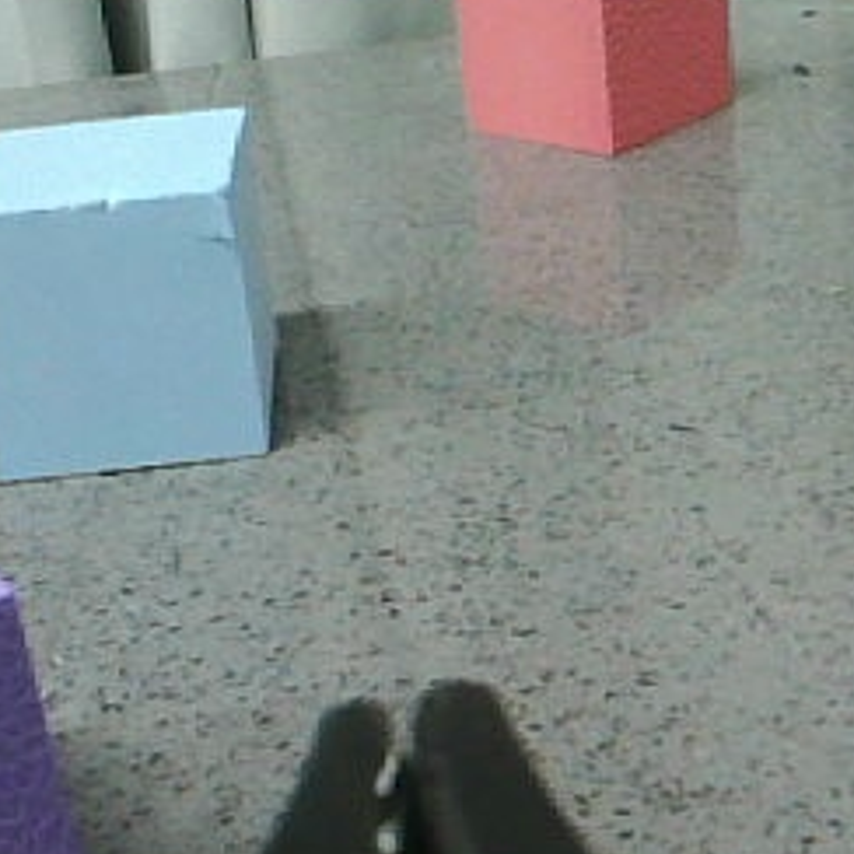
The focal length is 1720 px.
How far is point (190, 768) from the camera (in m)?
0.271
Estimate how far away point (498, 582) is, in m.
0.310
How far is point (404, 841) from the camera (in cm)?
9.5
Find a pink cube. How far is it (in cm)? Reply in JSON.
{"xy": [596, 19], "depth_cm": 50.3}
